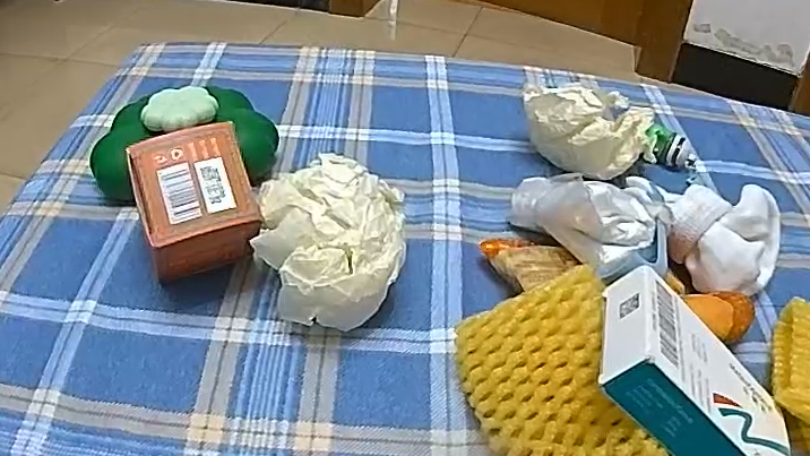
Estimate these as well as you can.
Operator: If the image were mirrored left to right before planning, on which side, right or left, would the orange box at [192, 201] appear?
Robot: Right
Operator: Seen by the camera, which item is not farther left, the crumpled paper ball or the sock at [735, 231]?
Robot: The sock
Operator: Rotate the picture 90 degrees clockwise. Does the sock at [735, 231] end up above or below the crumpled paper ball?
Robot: Below
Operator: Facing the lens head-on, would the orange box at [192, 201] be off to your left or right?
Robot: Right
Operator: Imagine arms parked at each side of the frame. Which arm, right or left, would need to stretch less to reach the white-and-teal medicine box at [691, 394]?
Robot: Right
